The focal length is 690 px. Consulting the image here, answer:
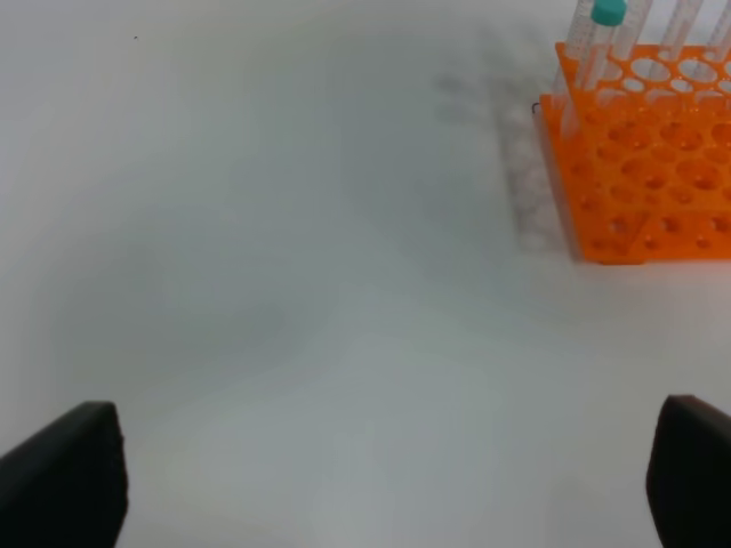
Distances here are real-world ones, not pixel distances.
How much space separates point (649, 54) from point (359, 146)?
0.229m

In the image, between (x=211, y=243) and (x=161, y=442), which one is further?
(x=211, y=243)

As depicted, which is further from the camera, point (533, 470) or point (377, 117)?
point (377, 117)

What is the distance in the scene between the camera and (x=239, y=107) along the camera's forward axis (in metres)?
0.542

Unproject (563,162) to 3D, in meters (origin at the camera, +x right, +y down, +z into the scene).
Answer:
(0.139, -0.083, 0.502)

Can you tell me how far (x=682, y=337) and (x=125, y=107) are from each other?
0.429m

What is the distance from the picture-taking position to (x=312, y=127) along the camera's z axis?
1.756 feet

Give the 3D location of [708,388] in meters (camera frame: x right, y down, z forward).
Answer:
(0.202, 0.067, 0.420)

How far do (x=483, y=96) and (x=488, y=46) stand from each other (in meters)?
0.070

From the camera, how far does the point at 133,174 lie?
491 millimetres

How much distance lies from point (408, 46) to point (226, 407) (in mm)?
368

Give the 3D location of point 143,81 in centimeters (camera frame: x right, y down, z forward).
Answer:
(-18.1, -15.6, 55.3)

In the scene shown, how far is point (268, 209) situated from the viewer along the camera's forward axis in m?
0.481

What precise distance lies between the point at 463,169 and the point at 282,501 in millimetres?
279

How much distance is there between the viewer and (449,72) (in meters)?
0.589

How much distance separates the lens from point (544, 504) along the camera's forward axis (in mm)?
369

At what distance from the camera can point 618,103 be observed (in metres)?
0.502

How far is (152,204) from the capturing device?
47.5 cm

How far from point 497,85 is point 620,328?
24.7 cm

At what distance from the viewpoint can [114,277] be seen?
0.436m
